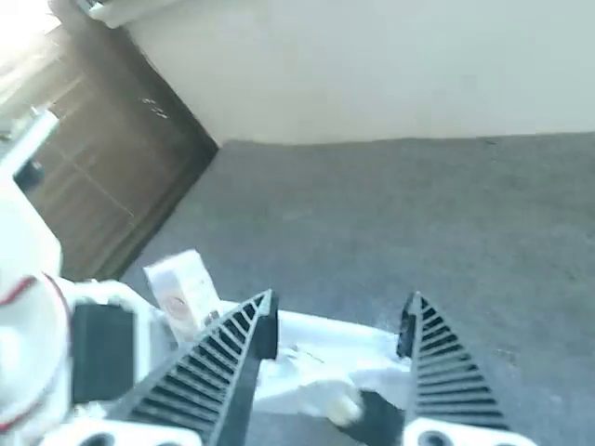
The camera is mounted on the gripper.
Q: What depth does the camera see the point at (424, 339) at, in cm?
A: 10.5cm.
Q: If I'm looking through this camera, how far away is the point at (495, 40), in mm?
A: 368mm.
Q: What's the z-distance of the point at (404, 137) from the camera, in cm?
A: 51.5cm.
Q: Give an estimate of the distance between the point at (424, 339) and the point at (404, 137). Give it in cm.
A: 44.1cm.
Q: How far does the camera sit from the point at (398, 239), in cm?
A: 42.3cm.
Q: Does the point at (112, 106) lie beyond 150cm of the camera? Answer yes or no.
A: No.
